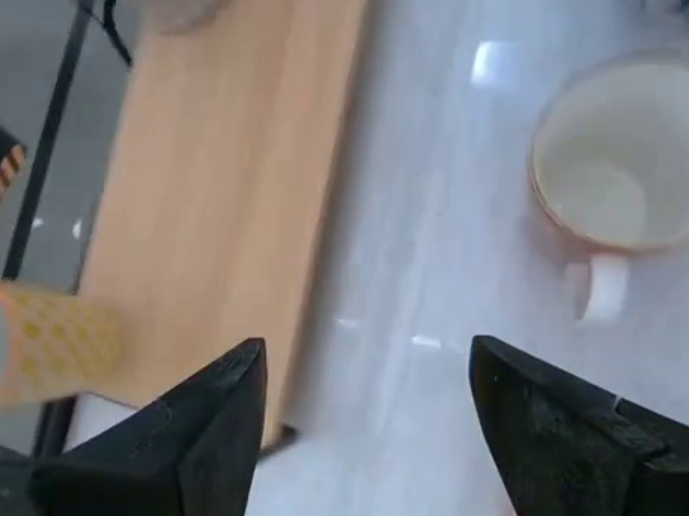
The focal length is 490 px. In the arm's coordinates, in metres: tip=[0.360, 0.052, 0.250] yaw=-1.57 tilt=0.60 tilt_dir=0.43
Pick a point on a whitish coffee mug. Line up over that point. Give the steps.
Whitish coffee mug: at (646, 149)
Spot straight below the gripper: (437, 365)
Error right in the picture ~ 0.111 m
Error up in the picture ~ 0.102 m
Picture right, in the arm's axes = (cos(yaw), sin(yaw)) = (cos(-1.57), sin(-1.57)) = (0.001, -1.000)
Picture up, in the arm's axes = (-sin(yaw), cos(yaw)) = (1.000, 0.001)
Move = error right * picture right + error up * picture up = 0.111 * (0.001, -1.000) + 0.102 * (1.000, 0.001) = (0.102, -0.111) m
New position = tip + move = (0.360, 0.052) + (0.102, -0.111) = (0.462, -0.059) m
Length of the move = sqrt(0.102**2 + (-0.111)**2) = 0.151 m
Lined up before the move (within 0.02 m)? 0.151 >= 0.02, so no
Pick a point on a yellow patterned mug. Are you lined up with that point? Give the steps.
Yellow patterned mug: at (17, 345)
Spot straight below the gripper: (437, 365)
Error right in the picture ~ -0.225 m
Error up in the picture ~ 0.012 m
Picture right, in the arm's axes = (cos(yaw), sin(yaw)) = (cos(-1.57), sin(-1.57)) = (0.001, -1.000)
Picture up, in the arm's axes = (-sin(yaw), cos(yaw)) = (1.000, 0.001)
Move = error right * picture right + error up * picture up = -0.225 * (0.001, -1.000) + 0.012 * (1.000, 0.001) = (0.012, 0.225) m
New position = tip + move = (0.360, 0.052) + (0.012, 0.225) = (0.372, 0.277) m
Length of the move = sqrt(0.012**2 + 0.225**2) = 0.225 m
Lined up (within 0.02 m)? 0.225 >= 0.02, so no
